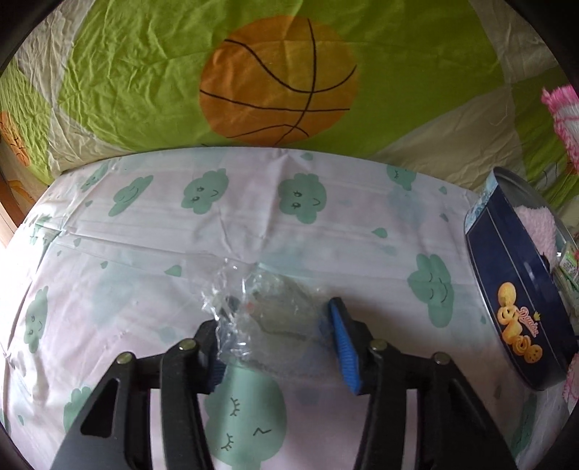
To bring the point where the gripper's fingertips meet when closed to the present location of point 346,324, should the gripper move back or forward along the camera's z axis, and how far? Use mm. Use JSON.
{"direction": "back", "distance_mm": 38}

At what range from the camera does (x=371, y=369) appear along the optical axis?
0.07 meters

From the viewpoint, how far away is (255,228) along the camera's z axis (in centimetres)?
16.7

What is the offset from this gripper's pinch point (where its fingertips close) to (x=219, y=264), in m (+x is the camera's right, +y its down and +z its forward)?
(-0.043, -0.023, 0.014)

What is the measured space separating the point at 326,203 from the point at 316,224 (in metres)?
0.03

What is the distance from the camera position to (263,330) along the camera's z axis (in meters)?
0.10

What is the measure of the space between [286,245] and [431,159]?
0.718ft

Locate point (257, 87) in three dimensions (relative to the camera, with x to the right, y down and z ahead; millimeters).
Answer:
(-23, -143, 159)

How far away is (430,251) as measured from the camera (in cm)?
15.7

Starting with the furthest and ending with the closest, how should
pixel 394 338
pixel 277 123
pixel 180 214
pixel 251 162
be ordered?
1. pixel 251 162
2. pixel 277 123
3. pixel 180 214
4. pixel 394 338

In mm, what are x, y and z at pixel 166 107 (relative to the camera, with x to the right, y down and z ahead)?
(-121, -145, 173)

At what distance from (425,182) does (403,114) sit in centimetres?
8.7

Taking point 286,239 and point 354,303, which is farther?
point 286,239

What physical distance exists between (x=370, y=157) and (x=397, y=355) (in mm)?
227

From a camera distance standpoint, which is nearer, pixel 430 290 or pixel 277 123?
pixel 430 290

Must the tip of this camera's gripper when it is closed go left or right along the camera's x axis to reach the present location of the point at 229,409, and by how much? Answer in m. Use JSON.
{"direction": "left", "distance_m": 0.027}

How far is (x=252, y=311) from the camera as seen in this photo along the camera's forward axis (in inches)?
4.12

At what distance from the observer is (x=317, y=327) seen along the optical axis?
10.8 centimetres

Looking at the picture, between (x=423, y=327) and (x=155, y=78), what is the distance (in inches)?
12.11

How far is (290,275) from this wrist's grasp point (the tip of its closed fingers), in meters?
0.02

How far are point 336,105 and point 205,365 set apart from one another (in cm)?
22.2

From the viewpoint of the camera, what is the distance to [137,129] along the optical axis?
7.62 inches

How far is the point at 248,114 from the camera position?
0.612 feet

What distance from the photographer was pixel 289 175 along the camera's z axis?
209mm

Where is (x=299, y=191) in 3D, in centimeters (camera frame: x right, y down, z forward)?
(1.4, -5.1, 19.6)

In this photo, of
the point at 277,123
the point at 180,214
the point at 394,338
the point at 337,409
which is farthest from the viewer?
the point at 277,123
